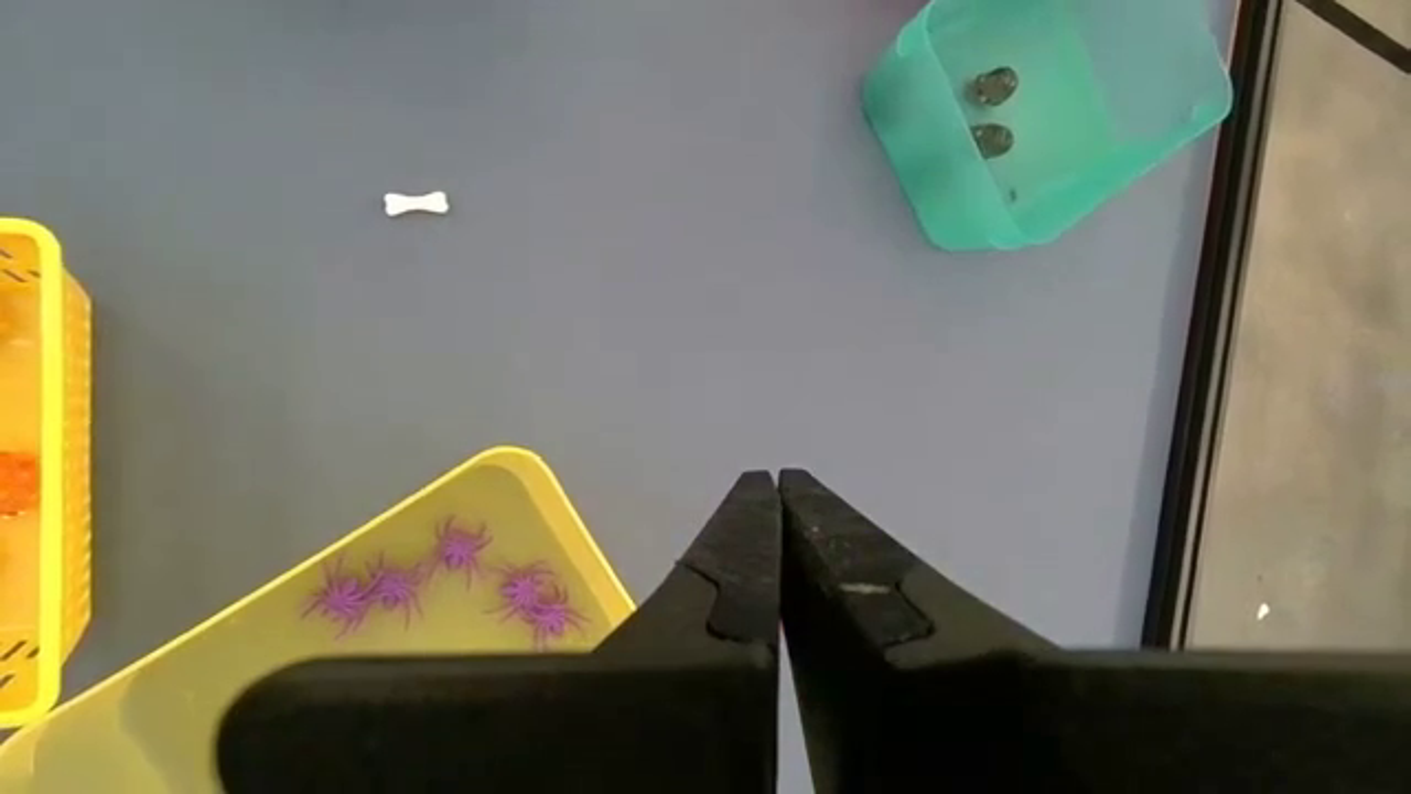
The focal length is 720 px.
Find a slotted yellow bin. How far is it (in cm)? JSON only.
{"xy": [47, 316], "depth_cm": 21.9}
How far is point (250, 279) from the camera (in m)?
0.287
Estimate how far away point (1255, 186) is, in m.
0.485
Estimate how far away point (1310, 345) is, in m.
1.766
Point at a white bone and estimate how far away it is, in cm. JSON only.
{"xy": [400, 201], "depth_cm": 30.4}
